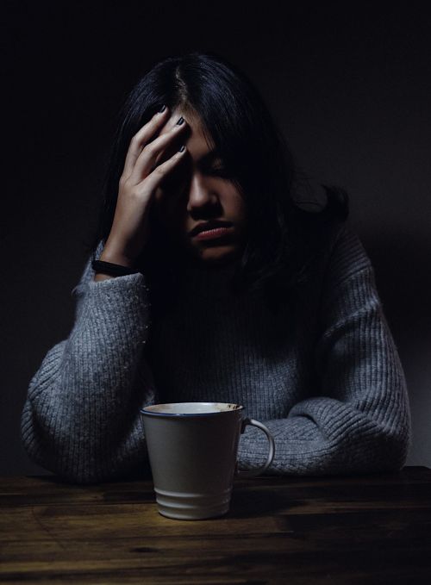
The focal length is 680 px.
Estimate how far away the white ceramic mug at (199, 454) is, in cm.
64.7
